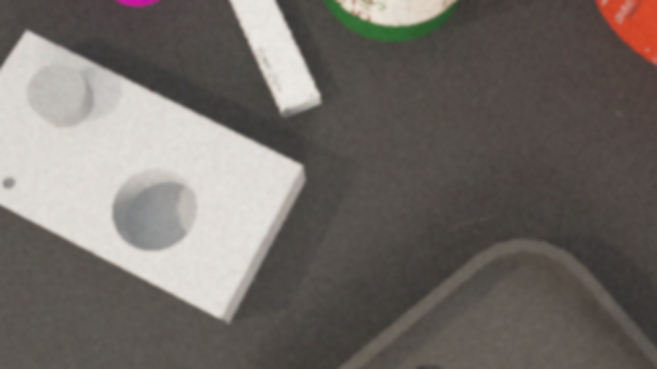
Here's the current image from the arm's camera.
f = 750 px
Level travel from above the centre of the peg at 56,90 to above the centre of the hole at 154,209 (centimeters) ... 5.3 cm
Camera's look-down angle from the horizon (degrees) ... 75°
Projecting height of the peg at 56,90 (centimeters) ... 1.0 cm
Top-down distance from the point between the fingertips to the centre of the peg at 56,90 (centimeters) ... 13.5 cm
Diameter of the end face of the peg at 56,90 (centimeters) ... 2.1 cm
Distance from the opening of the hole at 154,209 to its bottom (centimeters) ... 1.9 cm
